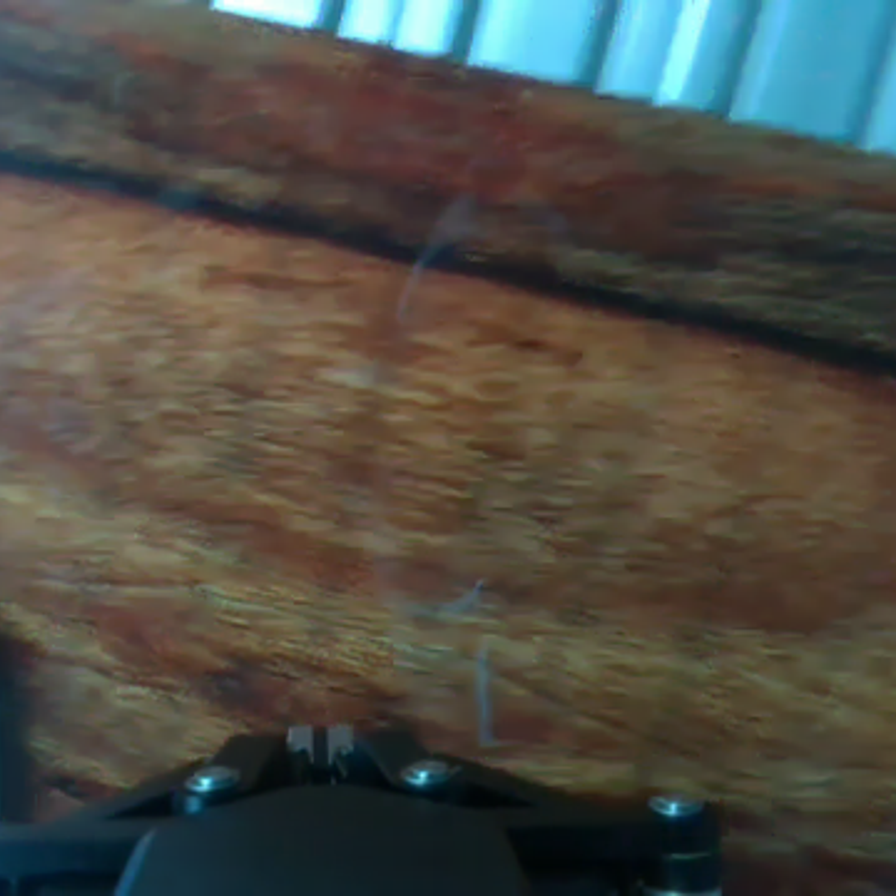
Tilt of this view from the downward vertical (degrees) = 12
